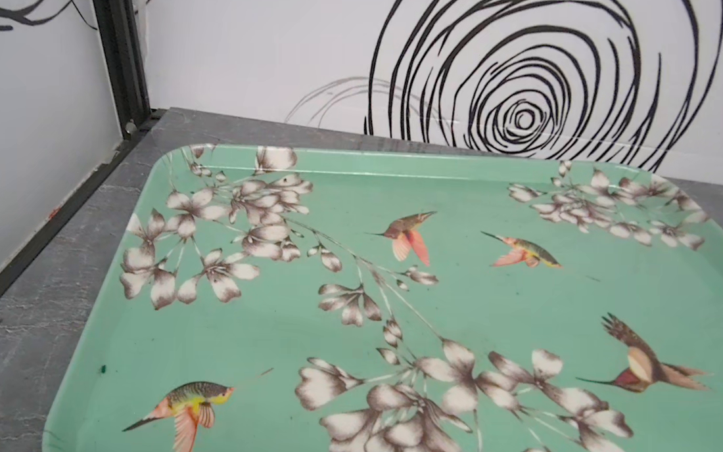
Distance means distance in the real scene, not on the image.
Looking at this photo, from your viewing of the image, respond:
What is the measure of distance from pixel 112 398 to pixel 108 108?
14.66 inches

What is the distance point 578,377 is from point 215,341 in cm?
21.5

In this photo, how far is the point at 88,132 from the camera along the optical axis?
439mm

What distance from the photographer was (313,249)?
329mm

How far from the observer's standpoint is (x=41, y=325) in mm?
237

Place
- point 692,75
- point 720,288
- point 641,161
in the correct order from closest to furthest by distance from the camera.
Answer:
point 720,288
point 692,75
point 641,161

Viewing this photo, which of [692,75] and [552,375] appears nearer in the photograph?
[552,375]

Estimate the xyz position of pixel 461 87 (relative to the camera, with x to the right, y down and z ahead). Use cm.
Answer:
(9.7, -13.0, 52.1)

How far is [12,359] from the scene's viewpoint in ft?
0.710

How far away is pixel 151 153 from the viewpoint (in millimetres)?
409

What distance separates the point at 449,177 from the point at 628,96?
20.7 cm

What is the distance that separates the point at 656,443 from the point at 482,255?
14.7 centimetres

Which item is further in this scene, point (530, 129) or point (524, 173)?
point (530, 129)

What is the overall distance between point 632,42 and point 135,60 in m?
0.502

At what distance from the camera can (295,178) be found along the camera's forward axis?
40.1cm

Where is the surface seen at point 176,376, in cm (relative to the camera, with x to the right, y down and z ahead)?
(-10.4, 7.9, 22.6)

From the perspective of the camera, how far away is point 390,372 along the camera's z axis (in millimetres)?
256

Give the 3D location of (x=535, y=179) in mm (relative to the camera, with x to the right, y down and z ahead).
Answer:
(151, -34, 453)

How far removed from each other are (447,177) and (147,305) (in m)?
0.290

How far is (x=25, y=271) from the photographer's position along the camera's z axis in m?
0.269

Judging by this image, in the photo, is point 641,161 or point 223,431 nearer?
point 223,431

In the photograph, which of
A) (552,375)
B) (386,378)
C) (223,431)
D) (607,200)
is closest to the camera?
(223,431)

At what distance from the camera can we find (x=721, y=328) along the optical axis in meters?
0.335
